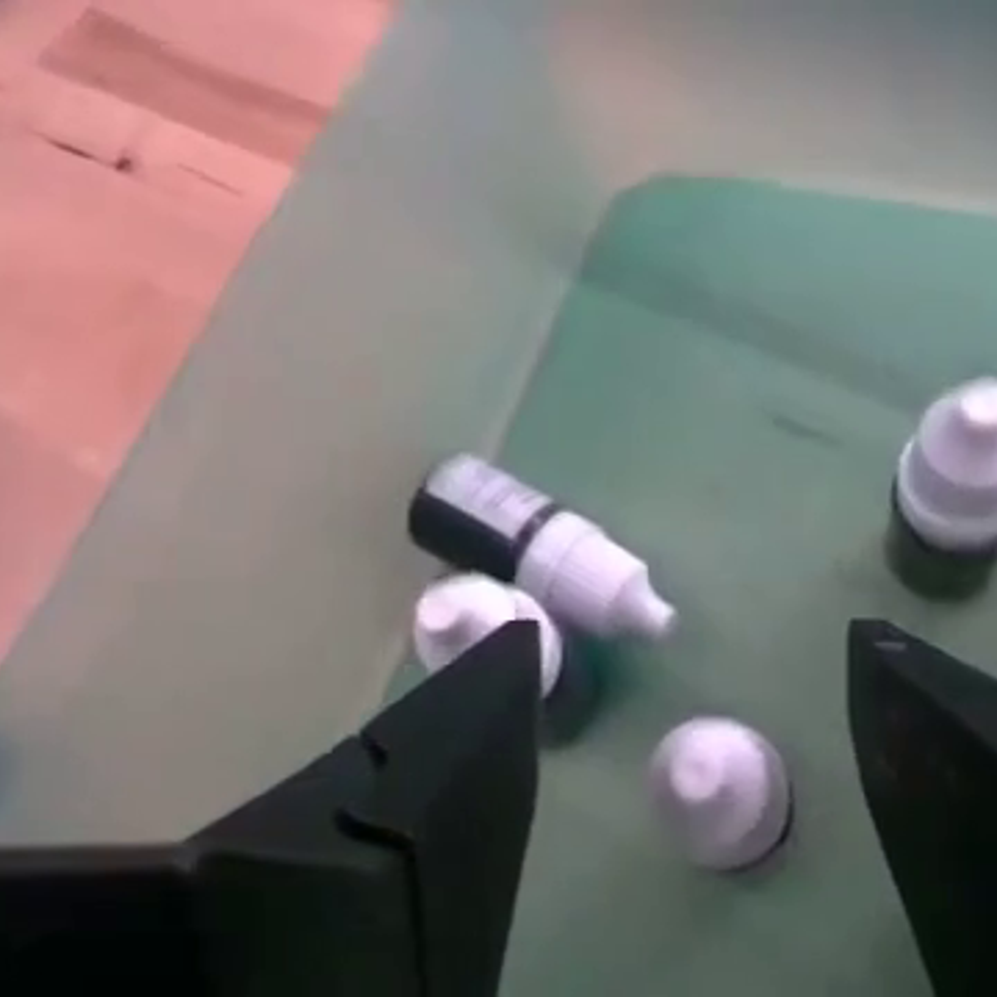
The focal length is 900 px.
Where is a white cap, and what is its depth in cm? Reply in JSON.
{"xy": [970, 474], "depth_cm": 12.2}
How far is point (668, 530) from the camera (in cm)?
16.2
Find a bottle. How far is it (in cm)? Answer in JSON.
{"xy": [483, 522], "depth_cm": 14.7}
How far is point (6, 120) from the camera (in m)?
0.260
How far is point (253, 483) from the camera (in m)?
0.187
